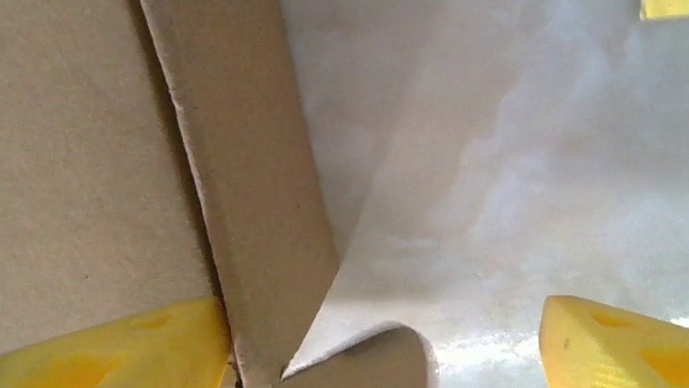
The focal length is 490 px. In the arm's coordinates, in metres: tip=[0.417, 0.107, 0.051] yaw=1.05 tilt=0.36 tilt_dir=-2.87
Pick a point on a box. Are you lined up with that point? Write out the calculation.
Box: at (59, 83)
Going straight down, the gripper lands at: (421, 240)
Offset right in the picture ~ -0.058 m
Offset up in the picture ~ 0.045 m
Picture right, in the arm's axes = (cos(yaw), sin(yaw)) = (cos(1.05), sin(1.05)) = (0.498, 0.867)
Picture up, in the arm's axes = (-sin(yaw), cos(yaw)) = (-0.867, 0.498)
Move = offset right * picture right + offset up * picture up = -0.058 * (0.498, 0.867) + 0.045 * (-0.867, 0.498) = (-0.068, -0.028) m
Target = tip + move = (0.417, 0.107) + (-0.068, -0.028) = (0.349, 0.079) m
Length of the move = sqrt((-0.068)**2 + (-0.028)**2) = 0.074 m
Lined up (within 0.02 m)? 0.074 >= 0.02, so no
